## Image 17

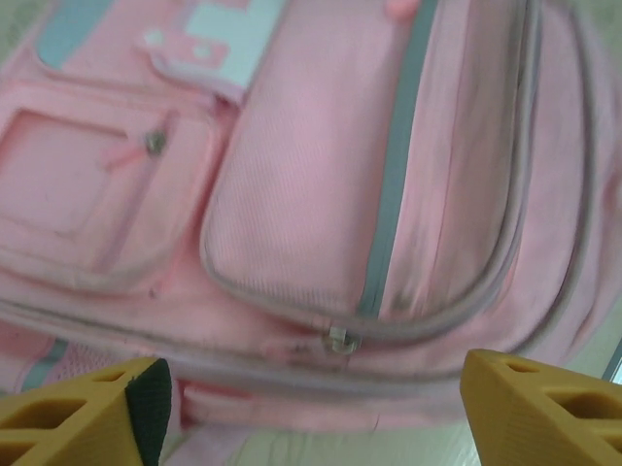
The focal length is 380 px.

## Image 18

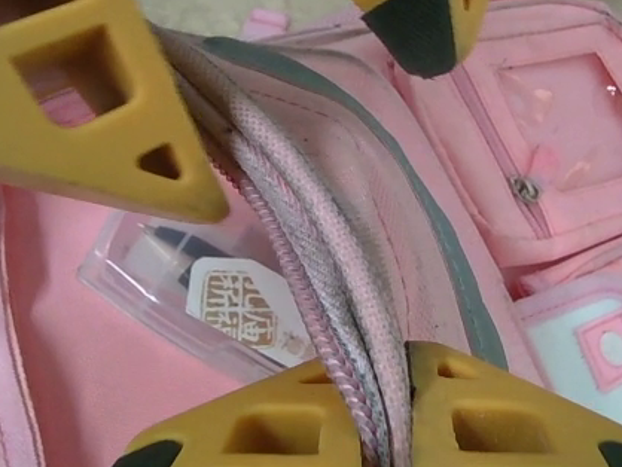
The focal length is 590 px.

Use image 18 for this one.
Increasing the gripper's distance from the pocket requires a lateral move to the left.
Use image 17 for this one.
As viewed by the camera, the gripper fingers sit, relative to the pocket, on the right.
